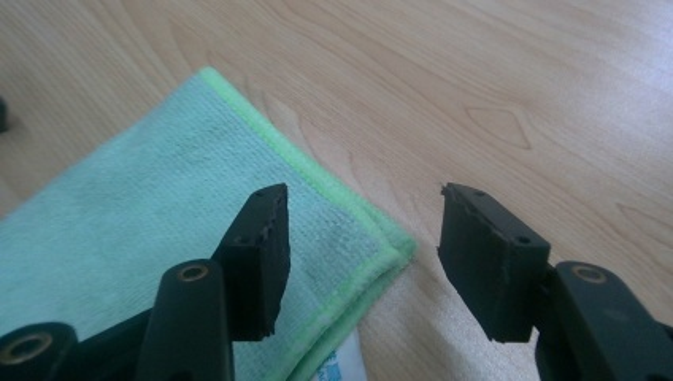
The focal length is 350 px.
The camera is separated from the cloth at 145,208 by 4.6 in.
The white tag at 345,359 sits 3.7 in from the camera.
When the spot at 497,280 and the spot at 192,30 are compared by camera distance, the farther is the spot at 192,30.
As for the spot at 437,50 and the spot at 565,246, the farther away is the spot at 437,50.
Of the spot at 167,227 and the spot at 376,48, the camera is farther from the spot at 376,48.
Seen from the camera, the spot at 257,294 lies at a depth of 2.7 in.
